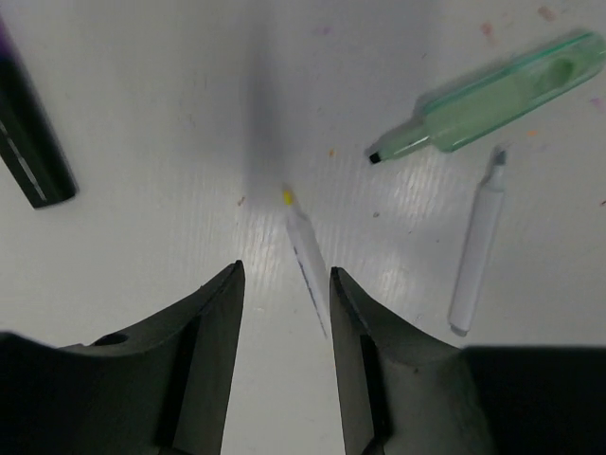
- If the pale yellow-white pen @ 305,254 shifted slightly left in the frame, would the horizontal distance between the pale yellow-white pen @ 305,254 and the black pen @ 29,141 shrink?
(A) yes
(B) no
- A
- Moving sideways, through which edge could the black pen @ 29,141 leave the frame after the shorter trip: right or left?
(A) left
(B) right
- A
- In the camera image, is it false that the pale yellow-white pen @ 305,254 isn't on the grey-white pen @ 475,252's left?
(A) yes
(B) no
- A
